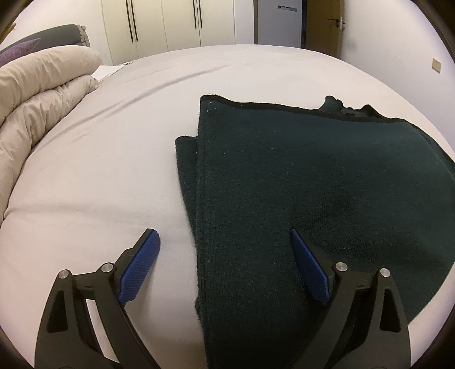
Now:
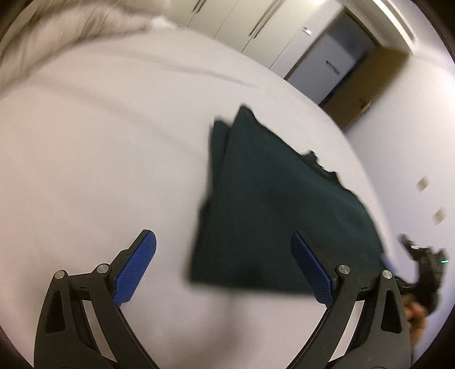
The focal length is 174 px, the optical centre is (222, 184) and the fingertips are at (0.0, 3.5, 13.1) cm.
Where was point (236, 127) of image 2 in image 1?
[202, 129]
